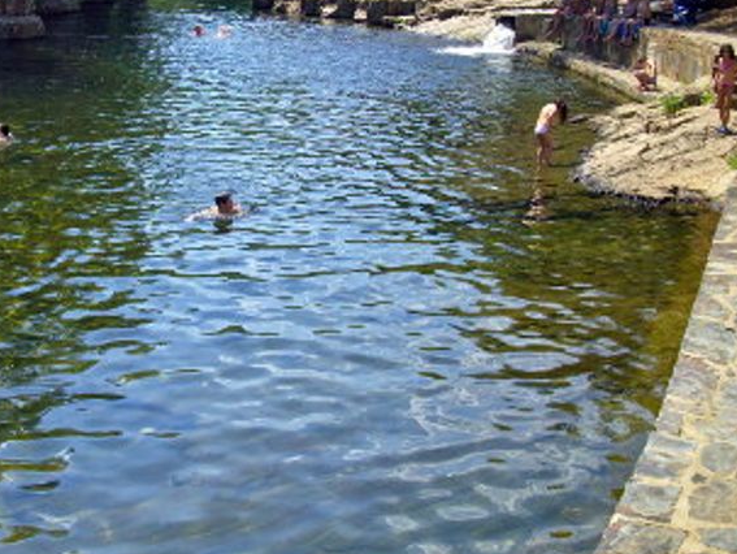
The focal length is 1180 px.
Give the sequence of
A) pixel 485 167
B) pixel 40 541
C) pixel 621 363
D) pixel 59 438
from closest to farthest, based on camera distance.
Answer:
1. pixel 40 541
2. pixel 59 438
3. pixel 621 363
4. pixel 485 167

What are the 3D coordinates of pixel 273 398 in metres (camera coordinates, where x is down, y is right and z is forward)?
(1.09, -0.87, 10.75)

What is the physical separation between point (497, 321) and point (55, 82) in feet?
65.2

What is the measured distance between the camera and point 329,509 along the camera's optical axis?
876 cm

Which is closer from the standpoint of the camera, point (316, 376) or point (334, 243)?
point (316, 376)

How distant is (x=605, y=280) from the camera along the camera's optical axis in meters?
14.7

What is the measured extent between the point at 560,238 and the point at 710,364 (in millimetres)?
6434

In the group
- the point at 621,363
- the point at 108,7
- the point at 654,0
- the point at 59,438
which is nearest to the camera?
the point at 59,438

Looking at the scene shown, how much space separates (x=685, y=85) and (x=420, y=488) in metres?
22.2

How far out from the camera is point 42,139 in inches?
875

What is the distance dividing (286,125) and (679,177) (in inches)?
350

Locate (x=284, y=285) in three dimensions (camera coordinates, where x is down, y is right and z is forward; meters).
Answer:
(0.10, -1.01, 14.10)

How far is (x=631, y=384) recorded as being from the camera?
11.4 m

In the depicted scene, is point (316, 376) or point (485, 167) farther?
point (485, 167)

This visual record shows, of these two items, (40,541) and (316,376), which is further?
(316,376)

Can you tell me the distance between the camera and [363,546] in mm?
8274

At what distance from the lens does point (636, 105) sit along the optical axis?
26546mm

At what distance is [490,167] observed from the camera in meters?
21.2

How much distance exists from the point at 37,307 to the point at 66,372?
194 centimetres

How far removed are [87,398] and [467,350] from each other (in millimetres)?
3878

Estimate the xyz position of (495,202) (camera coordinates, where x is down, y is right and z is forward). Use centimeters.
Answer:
(-116, 193, 1856)

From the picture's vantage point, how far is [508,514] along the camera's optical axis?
8803 mm

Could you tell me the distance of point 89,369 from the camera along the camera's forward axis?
36.8 ft
